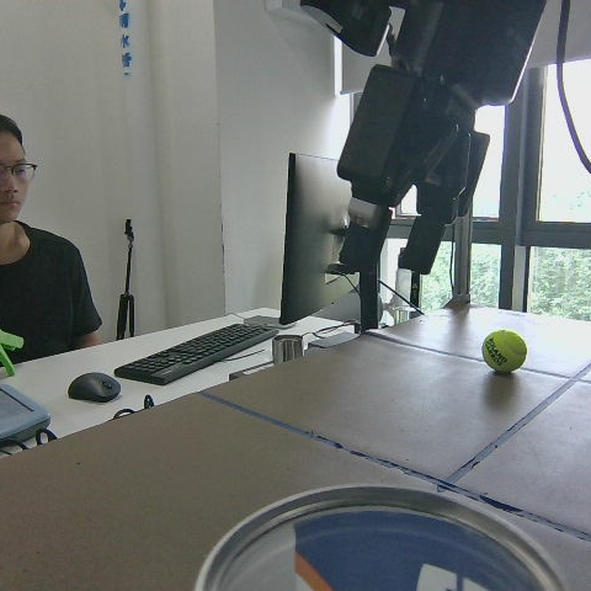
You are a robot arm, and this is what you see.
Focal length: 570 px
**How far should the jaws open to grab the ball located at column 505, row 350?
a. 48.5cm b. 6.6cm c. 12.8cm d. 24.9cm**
b. 6.6cm

